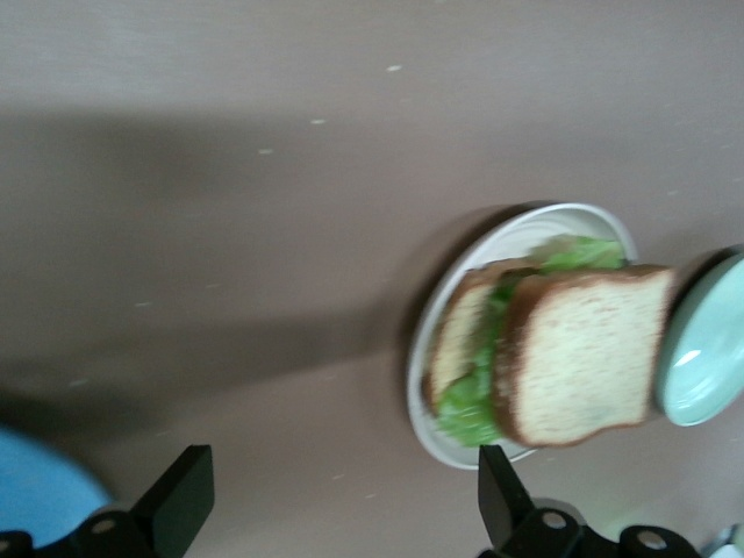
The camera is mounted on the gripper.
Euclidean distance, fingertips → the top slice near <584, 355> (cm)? About 16.4 centimetres
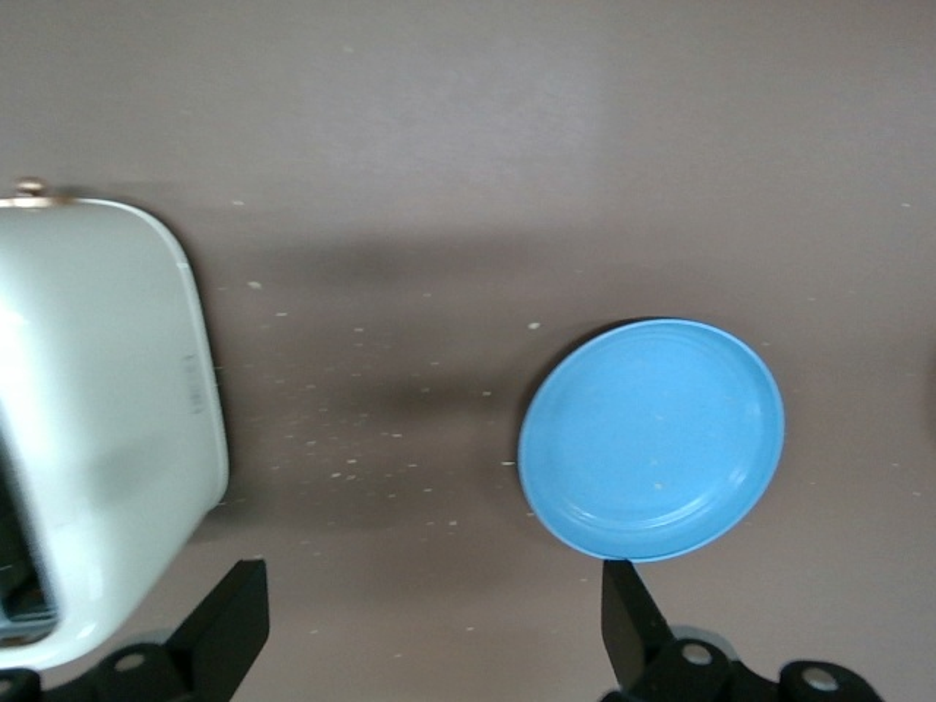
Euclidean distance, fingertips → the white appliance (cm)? About 19.5 centimetres
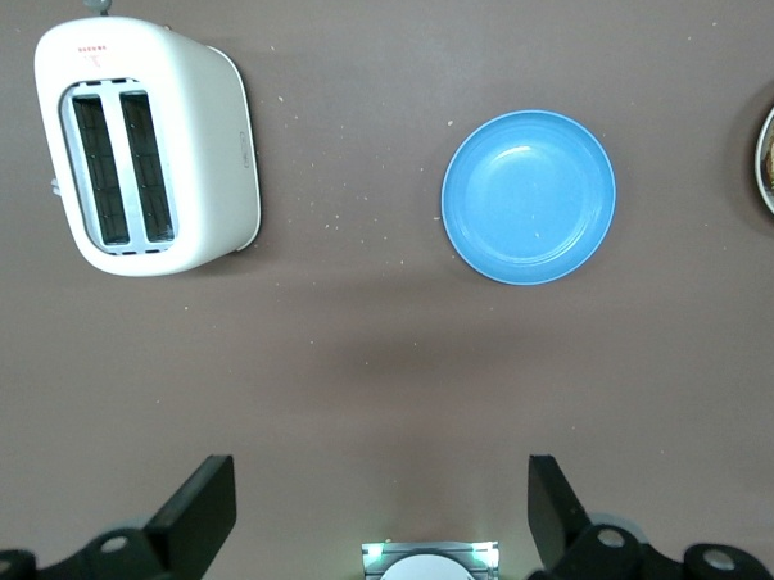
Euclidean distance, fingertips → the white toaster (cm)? About 42.2 centimetres
